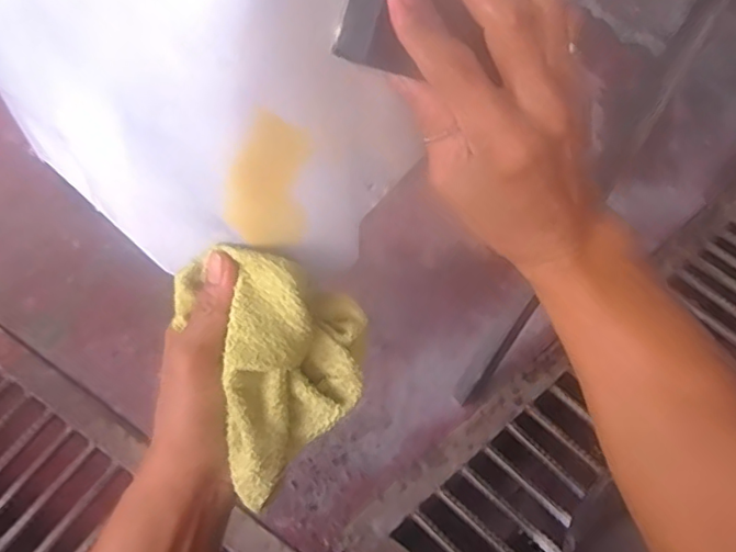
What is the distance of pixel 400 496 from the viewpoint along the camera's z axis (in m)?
0.92

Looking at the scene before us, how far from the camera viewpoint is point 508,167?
0.932ft

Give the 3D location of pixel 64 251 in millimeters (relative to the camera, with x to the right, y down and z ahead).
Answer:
(-581, -46, 1283)

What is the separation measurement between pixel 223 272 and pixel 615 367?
0.681 feet

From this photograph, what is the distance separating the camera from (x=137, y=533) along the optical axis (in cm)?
36.2

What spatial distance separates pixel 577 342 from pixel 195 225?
0.21 m

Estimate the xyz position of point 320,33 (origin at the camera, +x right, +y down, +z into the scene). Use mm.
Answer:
(-21, -107, 290)

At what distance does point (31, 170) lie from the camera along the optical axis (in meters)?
1.35

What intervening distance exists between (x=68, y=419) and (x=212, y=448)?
82.5cm

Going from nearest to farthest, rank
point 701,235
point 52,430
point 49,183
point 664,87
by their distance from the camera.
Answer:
point 664,87, point 52,430, point 701,235, point 49,183

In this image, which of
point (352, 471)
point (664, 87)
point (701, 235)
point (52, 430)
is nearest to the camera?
point (664, 87)

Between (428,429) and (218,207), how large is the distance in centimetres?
72.2

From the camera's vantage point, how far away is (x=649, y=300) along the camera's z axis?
309 millimetres

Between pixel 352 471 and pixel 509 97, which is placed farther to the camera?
pixel 352 471

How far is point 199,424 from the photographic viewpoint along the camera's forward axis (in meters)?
0.36

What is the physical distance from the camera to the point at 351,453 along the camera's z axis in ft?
3.13

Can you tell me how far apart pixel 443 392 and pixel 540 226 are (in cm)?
74.9

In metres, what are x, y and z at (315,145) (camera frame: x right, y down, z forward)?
(-0.026, -0.065, 0.328)

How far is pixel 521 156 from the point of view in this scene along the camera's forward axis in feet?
0.92

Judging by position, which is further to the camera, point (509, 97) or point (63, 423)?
point (63, 423)

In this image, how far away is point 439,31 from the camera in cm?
27.5

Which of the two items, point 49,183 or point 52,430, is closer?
point 52,430

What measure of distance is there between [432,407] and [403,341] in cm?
12.7
